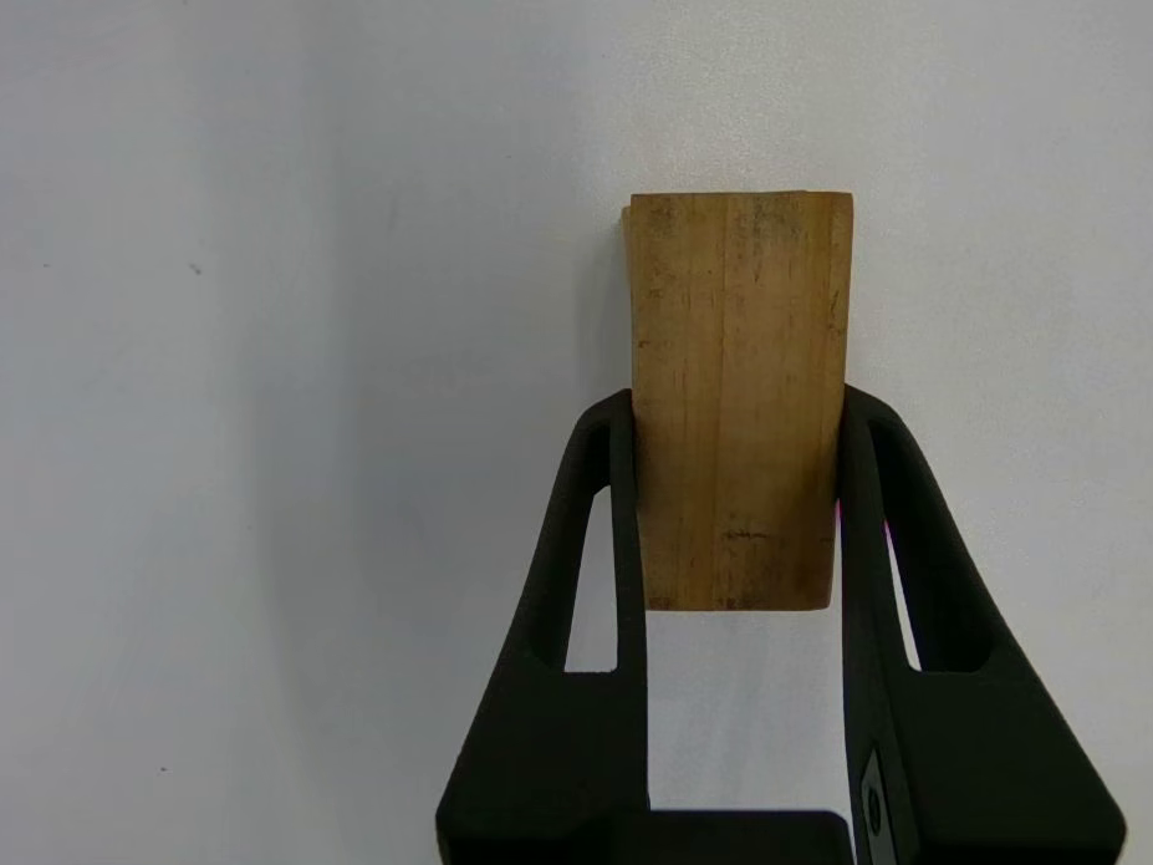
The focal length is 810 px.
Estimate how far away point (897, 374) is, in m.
0.195
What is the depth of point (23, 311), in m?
0.171
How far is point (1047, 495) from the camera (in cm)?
20.5
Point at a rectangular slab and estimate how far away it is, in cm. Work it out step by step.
Position in the image: (738, 398)
Edge pixels: (737, 193), (737, 610)
Apparent span = 610 − 193 = 417 px
True span ≈ 6.0 cm
Distance = focal length × true span / apparent span = 810 × 6.0 / 417 = 11.7 cm
